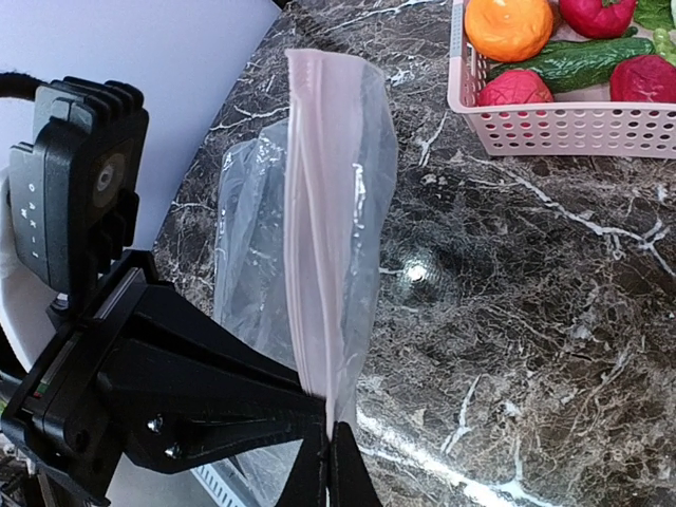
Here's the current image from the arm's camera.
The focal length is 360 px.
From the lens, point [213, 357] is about 0.117 meters away.
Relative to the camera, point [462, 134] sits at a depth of 0.336 meters.
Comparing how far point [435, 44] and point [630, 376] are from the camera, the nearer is point [630, 376].
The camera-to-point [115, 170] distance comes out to 0.079 meters.
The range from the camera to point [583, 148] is 0.244 meters.
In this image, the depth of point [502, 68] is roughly 0.283 meters.
